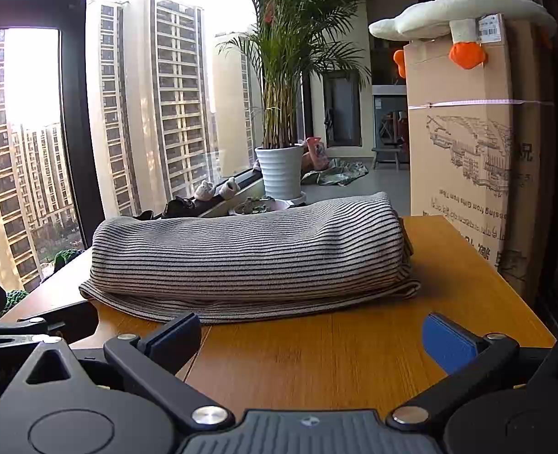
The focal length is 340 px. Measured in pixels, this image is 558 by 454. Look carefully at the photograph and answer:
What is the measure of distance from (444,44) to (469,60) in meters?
0.156

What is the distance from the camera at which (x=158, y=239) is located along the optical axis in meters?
0.308

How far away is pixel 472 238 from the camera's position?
2.553ft

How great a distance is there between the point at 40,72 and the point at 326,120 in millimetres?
3513

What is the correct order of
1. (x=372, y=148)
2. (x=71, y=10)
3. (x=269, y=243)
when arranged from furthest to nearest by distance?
(x=372, y=148) > (x=71, y=10) > (x=269, y=243)

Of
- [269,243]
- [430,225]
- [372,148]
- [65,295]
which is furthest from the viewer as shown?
[372,148]

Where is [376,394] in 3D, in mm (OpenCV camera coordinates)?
(57, 101, 182)

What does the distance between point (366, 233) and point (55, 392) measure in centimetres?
23.5

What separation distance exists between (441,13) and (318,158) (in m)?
2.980

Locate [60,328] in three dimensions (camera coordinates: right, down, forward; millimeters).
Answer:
(-105, 46, 133)

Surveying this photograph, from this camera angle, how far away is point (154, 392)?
0.066m

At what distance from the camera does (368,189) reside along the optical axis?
2766mm

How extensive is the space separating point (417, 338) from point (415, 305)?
0.045 m

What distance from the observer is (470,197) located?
76.3 centimetres

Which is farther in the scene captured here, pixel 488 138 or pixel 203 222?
pixel 488 138

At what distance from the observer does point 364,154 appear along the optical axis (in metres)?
3.960

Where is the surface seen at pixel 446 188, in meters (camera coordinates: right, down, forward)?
(0.470, -0.111, 0.876)

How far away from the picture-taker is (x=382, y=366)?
0.204 meters

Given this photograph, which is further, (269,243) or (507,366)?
(269,243)

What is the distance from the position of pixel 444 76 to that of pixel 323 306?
2.596ft

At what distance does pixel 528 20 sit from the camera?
0.500m

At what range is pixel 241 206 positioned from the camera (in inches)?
81.25

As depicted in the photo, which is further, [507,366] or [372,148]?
[372,148]
